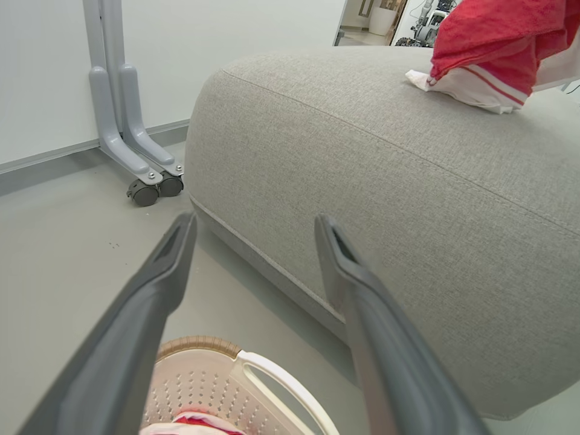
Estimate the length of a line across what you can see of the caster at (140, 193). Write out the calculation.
True size ~ 6.1 cm
Edges: (128, 188), (156, 200)
Size in pixels = sqrt((156 - 128)**2 + (200 - 188)**2) = 30 px
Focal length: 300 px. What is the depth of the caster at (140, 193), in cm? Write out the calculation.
Distance from the camera = focal length * true size / size in pixels = 300 * 6.1 / 30 = 61.0 cm
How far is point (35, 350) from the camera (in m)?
0.384
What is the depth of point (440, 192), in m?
0.262
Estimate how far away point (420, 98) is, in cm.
33.2
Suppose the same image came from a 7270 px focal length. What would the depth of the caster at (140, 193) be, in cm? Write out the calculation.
Distance from the camera = focal length * true size / size in pixels = 7270 * 6.1 / 30 = 1478.2 cm
